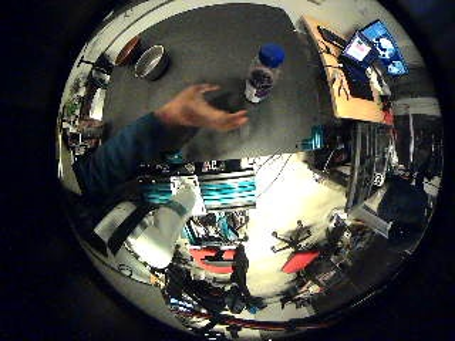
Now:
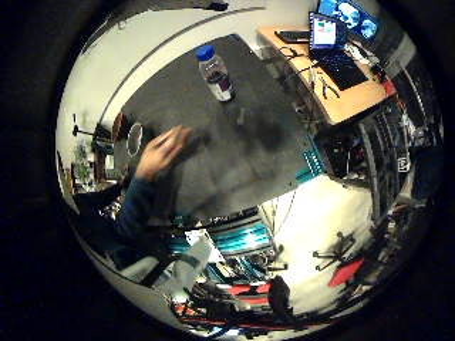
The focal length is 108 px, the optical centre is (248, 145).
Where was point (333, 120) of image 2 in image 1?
[338, 113]
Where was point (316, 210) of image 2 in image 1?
[287, 193]
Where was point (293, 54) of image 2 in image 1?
[326, 51]
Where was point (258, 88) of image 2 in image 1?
[292, 61]
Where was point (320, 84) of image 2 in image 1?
[338, 83]
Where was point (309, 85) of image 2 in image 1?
[330, 80]
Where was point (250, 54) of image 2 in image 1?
[293, 34]
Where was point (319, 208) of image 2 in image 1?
[290, 192]
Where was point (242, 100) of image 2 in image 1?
hidden
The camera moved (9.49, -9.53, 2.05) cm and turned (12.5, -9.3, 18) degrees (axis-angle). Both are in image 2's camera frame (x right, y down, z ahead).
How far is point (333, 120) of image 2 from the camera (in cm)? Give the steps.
Match in image 1: (338, 113)
Lens distortion: too large to triangulate
Estimated depth ≈ 33.0 cm
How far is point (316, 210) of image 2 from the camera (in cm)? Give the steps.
Match in image 1: (287, 193)
Lens distortion: too large to triangulate
Estimated depth ≈ 91.7 cm
